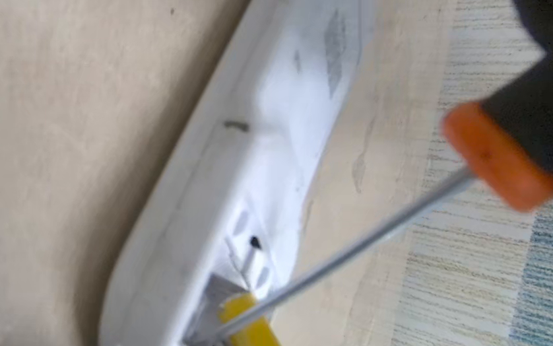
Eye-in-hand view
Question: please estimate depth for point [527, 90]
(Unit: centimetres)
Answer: 8.5 centimetres.

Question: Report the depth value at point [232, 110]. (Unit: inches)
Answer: 3.8 inches.

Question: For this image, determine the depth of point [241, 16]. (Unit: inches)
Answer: 4.7 inches.

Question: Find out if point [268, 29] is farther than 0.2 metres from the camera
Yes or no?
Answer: No.

